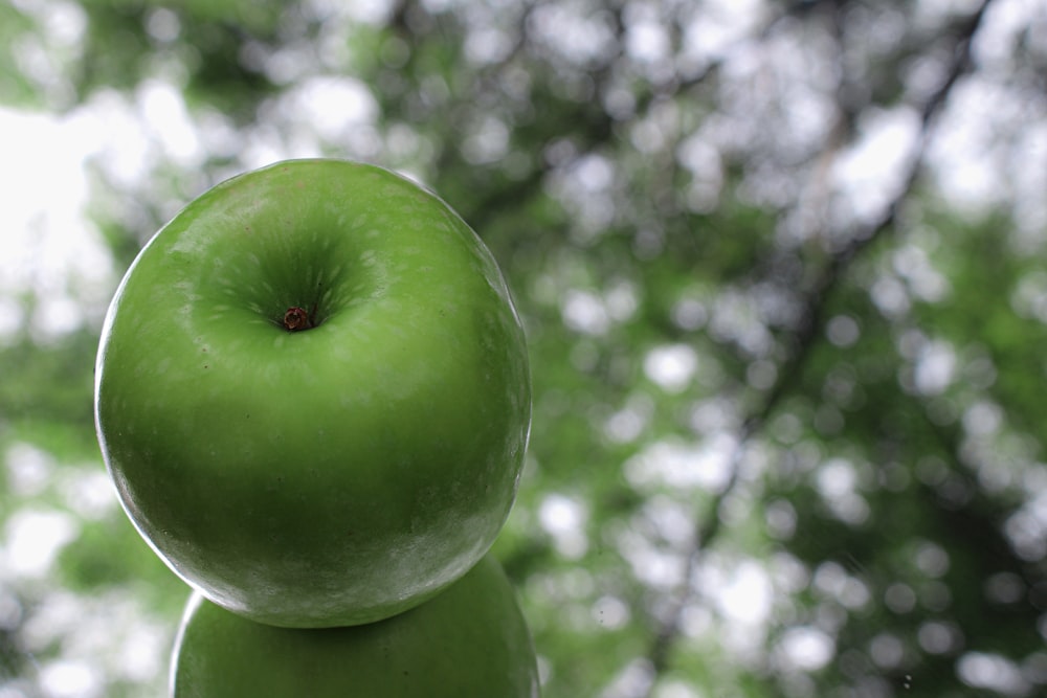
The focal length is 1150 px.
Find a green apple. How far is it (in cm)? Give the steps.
Pixel: (315, 395)
Edges: (299, 162), (331, 624)
Span in the image = sqrt((331 - 299)^2 + (624 - 162)^2) = 463 px
True span ≈ 7.9 cm
Distance = focal length * true span / span in the image = 1150 * 7.9 / 463 = 19.6 cm
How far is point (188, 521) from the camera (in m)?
0.192
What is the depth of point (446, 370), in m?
0.194
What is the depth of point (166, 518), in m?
0.194
